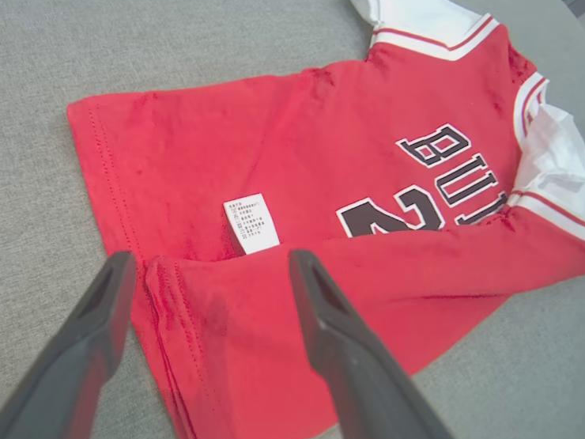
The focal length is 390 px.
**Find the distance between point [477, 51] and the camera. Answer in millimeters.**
It's about 390 millimeters away.

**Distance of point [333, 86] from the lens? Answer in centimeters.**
Close to 28.8 centimeters.

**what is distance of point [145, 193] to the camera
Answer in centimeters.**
20.7 centimeters from the camera.

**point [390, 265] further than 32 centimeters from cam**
No

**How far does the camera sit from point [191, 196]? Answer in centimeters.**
I'd say 21.6 centimeters.

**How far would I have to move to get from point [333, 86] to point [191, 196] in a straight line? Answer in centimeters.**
About 13.8 centimeters apart.

